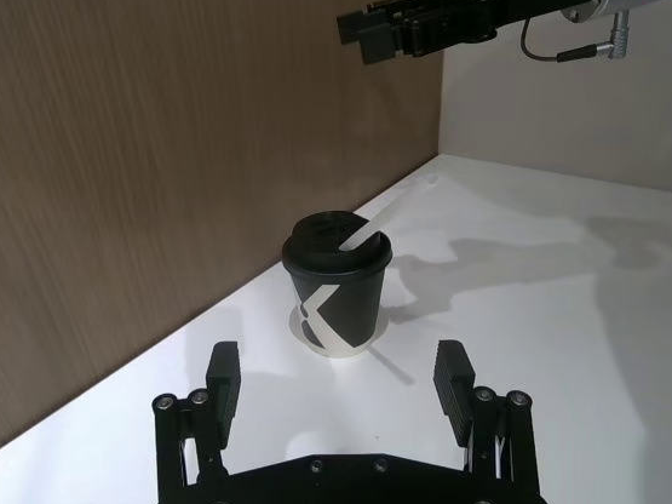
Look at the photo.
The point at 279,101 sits 50.3 cm from the camera.
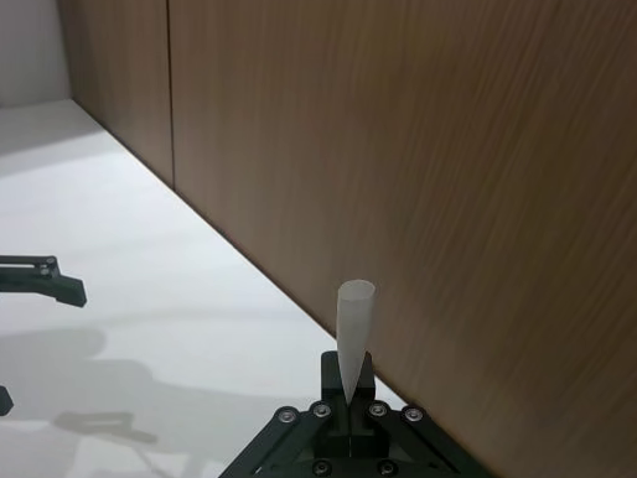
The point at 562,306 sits 32.8 cm from the camera.
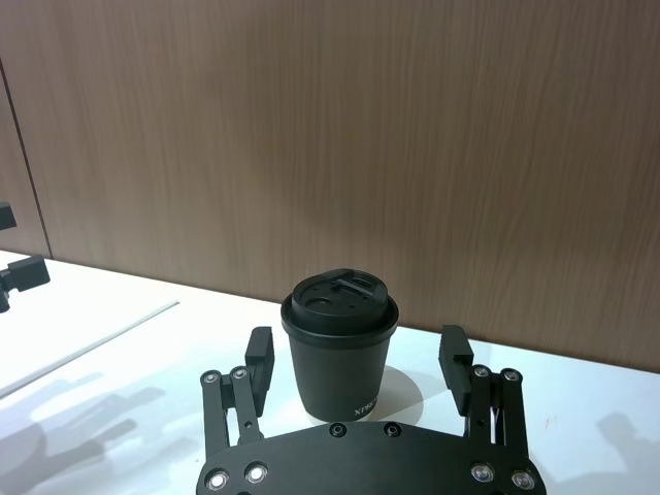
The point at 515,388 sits 14.5 cm from the camera.
